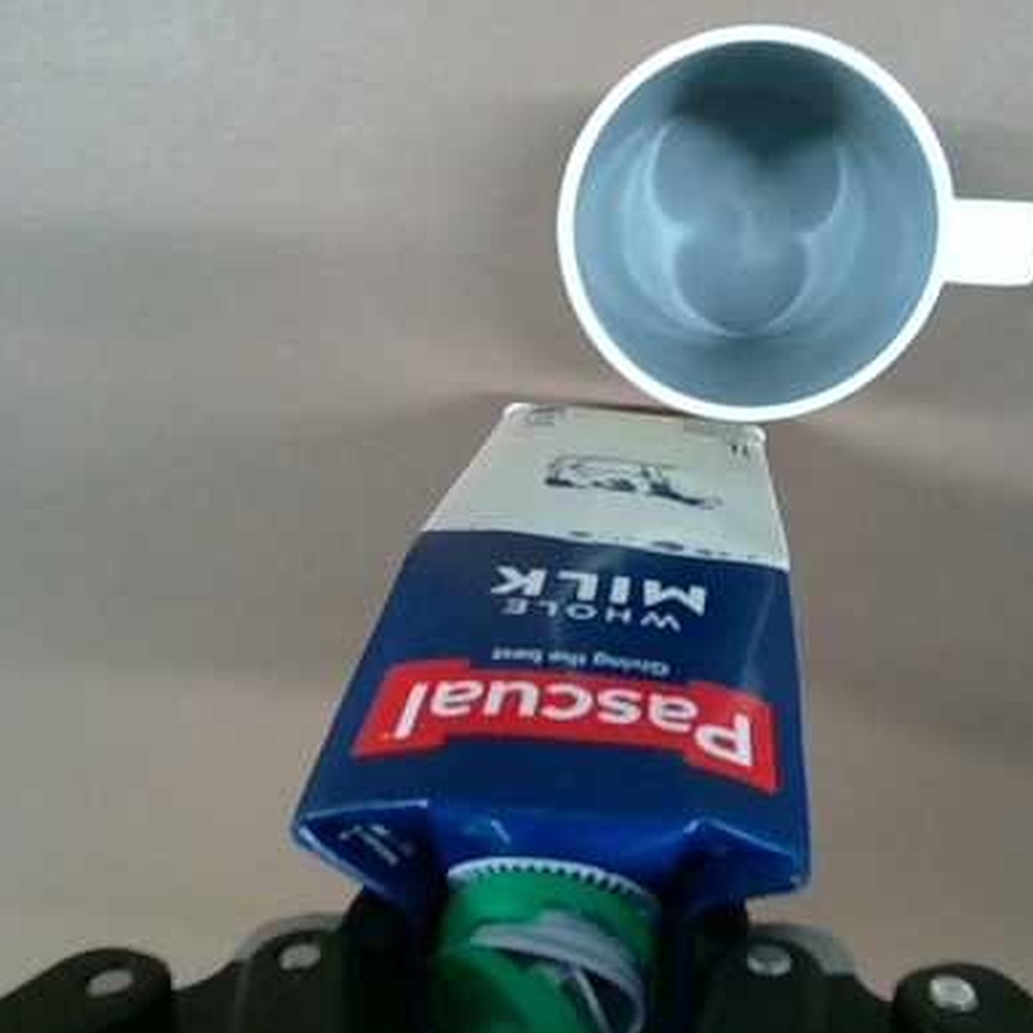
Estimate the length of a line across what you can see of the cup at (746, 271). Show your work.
Real size ~ 8.0 cm
Endpoints: (644, 390), (902, 91)
Size in the image = sqrt((902 - 644)**2 + (390 - 91)**2) = 395 px
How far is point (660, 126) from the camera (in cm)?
29.4
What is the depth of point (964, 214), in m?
0.221
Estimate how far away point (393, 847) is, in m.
0.123
